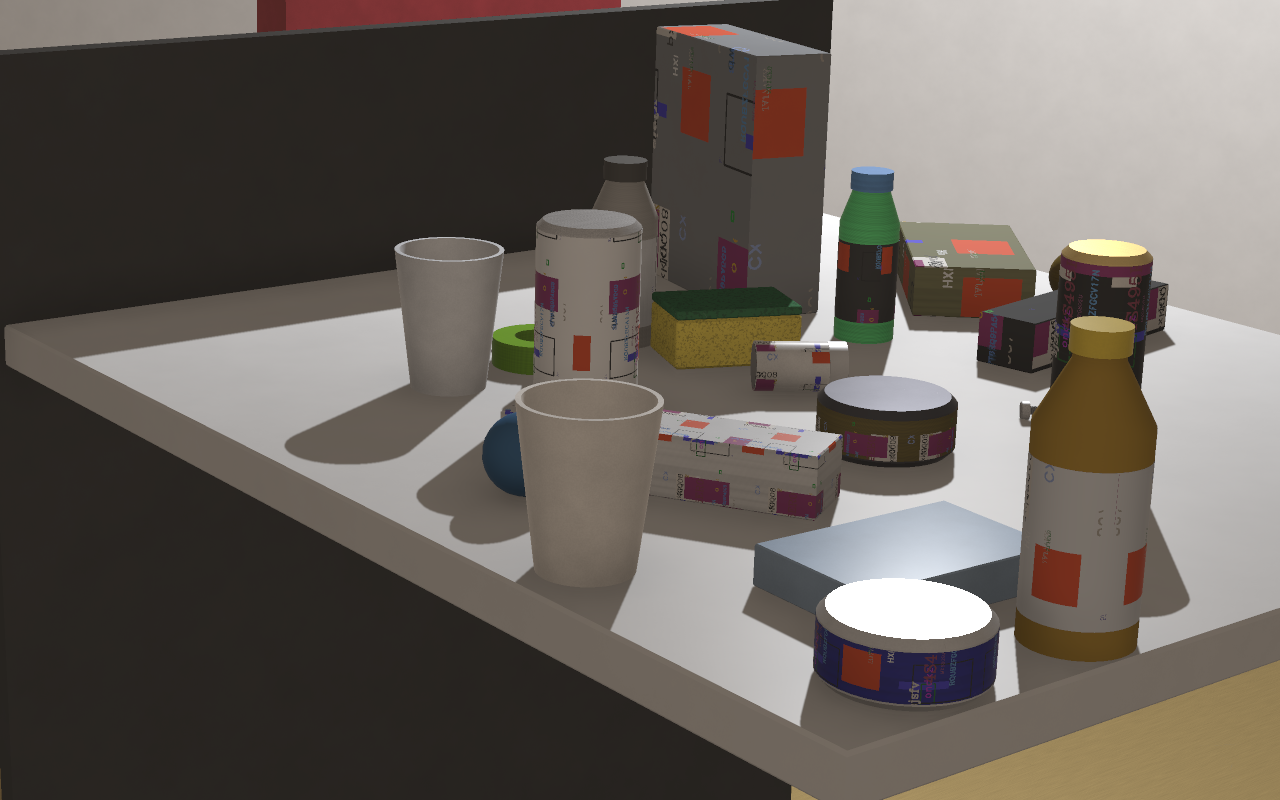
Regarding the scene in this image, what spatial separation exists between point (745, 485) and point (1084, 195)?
3202 millimetres

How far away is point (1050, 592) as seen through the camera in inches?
45.10

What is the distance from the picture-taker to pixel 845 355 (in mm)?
1566

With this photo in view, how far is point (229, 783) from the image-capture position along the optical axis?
6.213ft

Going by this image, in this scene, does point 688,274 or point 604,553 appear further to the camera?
point 688,274

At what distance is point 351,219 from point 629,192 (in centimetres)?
28.7

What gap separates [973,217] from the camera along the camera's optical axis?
178.12 inches

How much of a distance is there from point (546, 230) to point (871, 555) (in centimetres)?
36.6

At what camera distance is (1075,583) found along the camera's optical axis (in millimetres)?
1139

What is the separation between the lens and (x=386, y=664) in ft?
6.442

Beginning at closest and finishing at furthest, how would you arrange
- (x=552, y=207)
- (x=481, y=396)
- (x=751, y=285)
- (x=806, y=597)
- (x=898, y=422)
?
(x=806, y=597) < (x=898, y=422) < (x=481, y=396) < (x=751, y=285) < (x=552, y=207)

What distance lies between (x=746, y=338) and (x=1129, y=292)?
0.319 m

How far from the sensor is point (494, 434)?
134.1 centimetres

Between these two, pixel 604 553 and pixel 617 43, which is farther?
pixel 617 43

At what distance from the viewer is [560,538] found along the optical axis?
3.988ft

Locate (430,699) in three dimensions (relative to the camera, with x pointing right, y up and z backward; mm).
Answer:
(-174, -249, -2001)

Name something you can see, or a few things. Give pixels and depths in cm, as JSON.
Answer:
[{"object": "can", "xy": [906, 644], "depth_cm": 107.5}]

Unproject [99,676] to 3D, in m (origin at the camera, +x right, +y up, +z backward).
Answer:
(-0.404, -0.206, -1.796)
